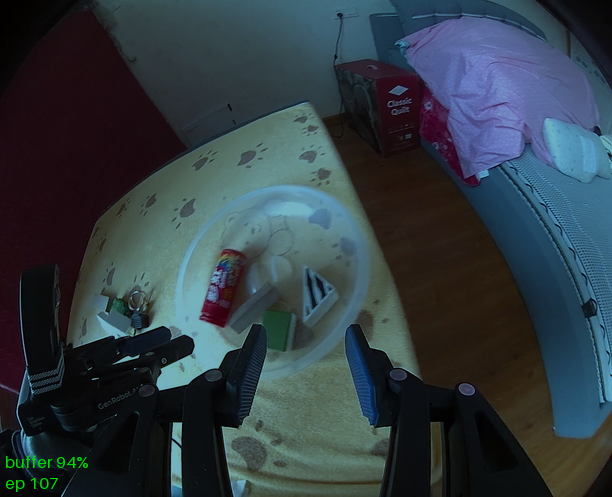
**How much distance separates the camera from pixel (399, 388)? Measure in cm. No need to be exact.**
Pixel (399, 388) sits about 7 cm away.

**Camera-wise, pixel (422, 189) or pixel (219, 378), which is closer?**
Pixel (219, 378) is closer.

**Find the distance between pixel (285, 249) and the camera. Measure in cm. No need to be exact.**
Close to 28 cm.

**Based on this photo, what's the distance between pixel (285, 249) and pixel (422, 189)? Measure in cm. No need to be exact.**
approx 111 cm

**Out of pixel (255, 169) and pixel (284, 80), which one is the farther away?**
Looks like pixel (284, 80).

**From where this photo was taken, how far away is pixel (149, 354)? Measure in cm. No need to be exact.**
14 cm or so.

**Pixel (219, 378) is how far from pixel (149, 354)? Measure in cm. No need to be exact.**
12 cm or so.

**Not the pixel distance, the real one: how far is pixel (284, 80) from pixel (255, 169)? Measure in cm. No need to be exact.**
That's roughly 139 cm.

